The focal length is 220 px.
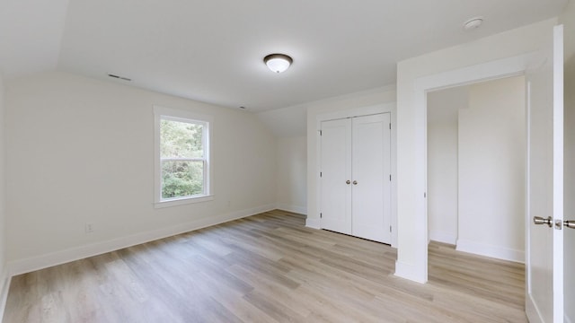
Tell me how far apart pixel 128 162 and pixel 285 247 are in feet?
8.64

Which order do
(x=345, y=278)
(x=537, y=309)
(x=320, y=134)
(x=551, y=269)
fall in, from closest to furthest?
(x=551, y=269), (x=537, y=309), (x=345, y=278), (x=320, y=134)

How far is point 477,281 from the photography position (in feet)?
7.54

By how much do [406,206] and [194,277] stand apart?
2.42 metres

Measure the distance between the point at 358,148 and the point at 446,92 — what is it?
1366 mm

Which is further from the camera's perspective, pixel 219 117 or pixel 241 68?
pixel 219 117

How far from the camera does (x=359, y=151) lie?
3.65 meters

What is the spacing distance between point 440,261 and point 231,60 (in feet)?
11.4

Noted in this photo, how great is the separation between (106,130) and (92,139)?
0.65ft

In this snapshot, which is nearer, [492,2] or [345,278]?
[492,2]

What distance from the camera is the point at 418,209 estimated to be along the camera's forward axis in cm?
234

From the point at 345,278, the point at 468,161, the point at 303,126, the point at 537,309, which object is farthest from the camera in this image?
the point at 303,126

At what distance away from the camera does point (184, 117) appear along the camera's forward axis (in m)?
3.94

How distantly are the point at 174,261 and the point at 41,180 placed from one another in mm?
1815

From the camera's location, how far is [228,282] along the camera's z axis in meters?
2.32

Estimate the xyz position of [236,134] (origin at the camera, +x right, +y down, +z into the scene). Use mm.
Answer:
(-1106, -597, 4863)

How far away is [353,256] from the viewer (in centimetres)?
295

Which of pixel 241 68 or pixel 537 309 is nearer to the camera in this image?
pixel 537 309

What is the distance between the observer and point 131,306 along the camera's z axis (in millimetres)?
1934

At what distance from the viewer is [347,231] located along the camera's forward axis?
378cm

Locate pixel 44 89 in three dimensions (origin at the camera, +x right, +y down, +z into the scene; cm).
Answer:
(-288, -86, 264)

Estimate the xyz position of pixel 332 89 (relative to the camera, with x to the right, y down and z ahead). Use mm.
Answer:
(698, -1113, 3434)

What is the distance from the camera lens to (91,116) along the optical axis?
117 inches
